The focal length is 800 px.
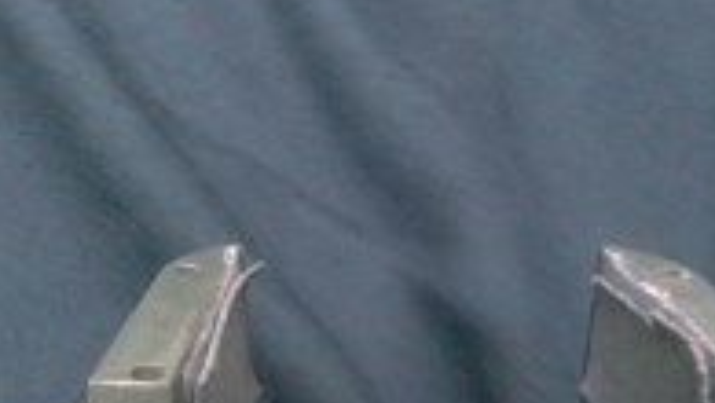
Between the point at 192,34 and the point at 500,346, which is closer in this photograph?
the point at 500,346

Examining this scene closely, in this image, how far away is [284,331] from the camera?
166 mm

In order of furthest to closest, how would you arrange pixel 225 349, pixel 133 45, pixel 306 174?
pixel 133 45, pixel 306 174, pixel 225 349

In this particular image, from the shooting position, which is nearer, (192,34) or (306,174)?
(306,174)

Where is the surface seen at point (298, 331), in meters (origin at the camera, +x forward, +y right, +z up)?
(0.166, -0.012, -0.028)

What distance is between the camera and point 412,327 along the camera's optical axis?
0.168 metres

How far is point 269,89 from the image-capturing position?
0.744 ft

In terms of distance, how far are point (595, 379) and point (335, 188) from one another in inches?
3.99

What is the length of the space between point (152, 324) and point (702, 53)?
0.217 meters

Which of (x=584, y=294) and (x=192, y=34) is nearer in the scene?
(x=584, y=294)

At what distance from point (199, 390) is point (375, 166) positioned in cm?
13.2

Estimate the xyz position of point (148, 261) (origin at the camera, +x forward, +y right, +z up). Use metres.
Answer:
(0.178, -0.047, -0.014)

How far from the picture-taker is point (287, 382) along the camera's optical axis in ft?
0.514

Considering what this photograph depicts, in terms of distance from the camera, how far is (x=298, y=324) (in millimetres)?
167

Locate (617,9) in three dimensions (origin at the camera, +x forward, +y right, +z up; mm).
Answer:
(267, 85, 62)

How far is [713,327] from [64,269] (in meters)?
0.138

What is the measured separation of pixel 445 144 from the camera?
0.697 feet

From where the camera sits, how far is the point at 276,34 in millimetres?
246

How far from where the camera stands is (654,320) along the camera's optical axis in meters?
0.090

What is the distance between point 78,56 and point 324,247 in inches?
4.06

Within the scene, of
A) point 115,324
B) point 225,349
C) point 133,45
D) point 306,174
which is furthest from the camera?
point 133,45

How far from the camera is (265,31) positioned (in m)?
0.248

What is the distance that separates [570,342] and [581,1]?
5.57 inches
